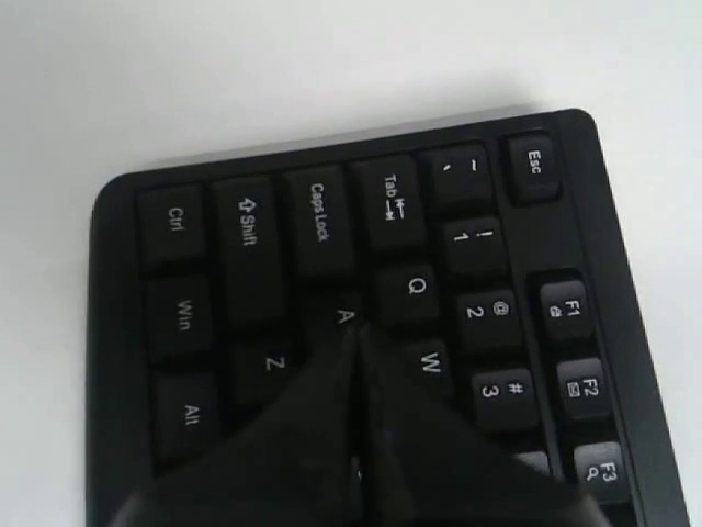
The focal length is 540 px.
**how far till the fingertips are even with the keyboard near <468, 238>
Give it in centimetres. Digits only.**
3

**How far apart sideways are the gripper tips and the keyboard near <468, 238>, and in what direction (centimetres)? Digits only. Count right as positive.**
+3

